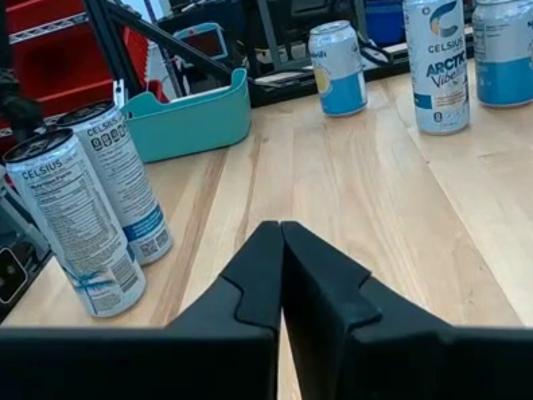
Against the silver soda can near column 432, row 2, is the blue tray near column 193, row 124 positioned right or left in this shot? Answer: left
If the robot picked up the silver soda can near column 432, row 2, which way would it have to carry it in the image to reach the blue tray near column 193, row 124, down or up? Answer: down
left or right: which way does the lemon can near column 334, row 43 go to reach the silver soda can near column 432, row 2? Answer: right
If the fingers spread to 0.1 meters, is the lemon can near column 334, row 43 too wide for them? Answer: No.
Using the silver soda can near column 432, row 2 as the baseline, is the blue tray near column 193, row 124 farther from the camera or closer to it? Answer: farther
